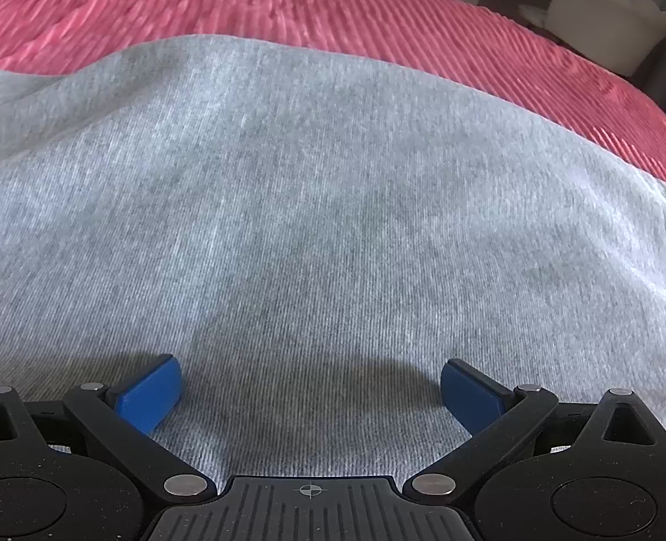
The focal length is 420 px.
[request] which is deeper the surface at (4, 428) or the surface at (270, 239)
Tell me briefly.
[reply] Farther: the surface at (270, 239)
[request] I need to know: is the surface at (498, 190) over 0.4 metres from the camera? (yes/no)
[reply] No
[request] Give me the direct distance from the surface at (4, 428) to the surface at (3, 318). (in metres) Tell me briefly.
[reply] Just about 0.08 metres.
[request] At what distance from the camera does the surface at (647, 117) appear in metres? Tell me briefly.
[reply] 0.45 metres from the camera.
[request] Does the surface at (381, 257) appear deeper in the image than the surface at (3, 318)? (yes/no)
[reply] Yes
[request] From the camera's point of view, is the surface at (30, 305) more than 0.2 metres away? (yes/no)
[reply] No
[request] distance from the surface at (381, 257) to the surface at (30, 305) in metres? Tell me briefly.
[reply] Just about 0.15 metres.
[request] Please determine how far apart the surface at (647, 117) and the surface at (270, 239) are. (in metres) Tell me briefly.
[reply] Close to 0.59 metres.
